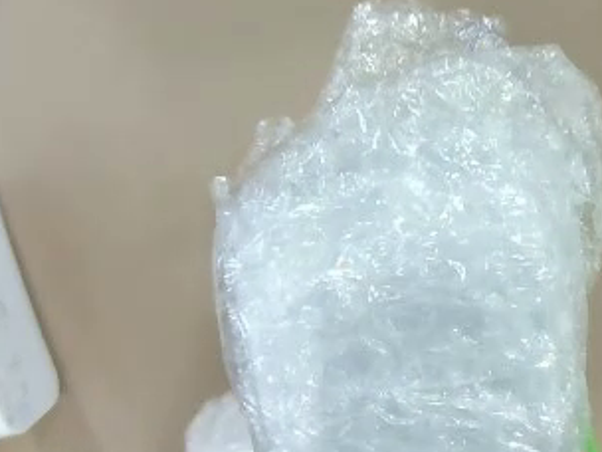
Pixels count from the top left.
Under 70 cm from the camera, pixel (4, 191)?
a: No b: Yes
-> b
How far away does pixel (202, 207) sit from the point where this was shot?
a: 20.8 cm b: 38.7 cm
-> b
Say the depth of pixel (551, 383).
a: 9.9 cm b: 7.0 cm c: 5.0 cm d: 13.8 cm
-> a
Could you figure out which of pixel (468, 177) and pixel (131, 373) is farther away?
a: pixel (468, 177) b: pixel (131, 373)
-> b
Find the distance between pixel (133, 332) and the camera.
a: 58.6 cm b: 82.8 cm c: 29.4 cm d: 41.5 cm
-> d
i need the depth for pixel (22, 207)
a: 26.9 cm b: 41.5 cm
-> b
